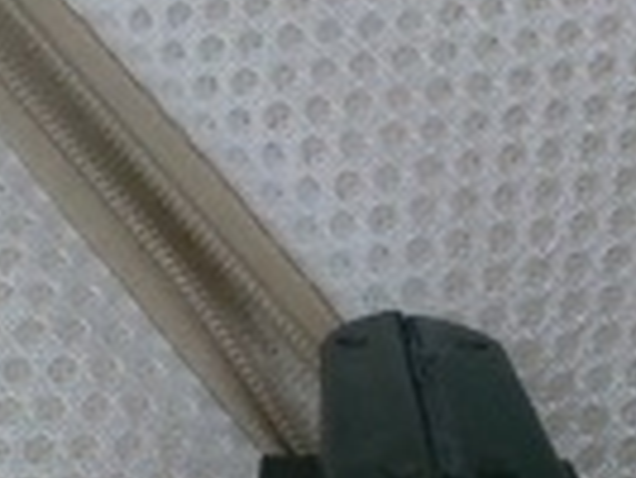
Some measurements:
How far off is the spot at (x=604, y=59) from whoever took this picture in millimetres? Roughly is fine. 119
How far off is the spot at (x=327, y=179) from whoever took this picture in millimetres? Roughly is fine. 121
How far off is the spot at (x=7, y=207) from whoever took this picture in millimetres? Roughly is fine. 125
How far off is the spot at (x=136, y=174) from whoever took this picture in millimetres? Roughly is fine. 124
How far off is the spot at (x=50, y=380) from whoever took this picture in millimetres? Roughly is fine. 118
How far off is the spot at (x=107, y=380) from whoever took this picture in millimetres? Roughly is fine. 118
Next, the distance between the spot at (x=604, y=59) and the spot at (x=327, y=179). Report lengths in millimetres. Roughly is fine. 34
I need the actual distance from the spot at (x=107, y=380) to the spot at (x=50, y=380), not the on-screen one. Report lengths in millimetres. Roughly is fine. 7
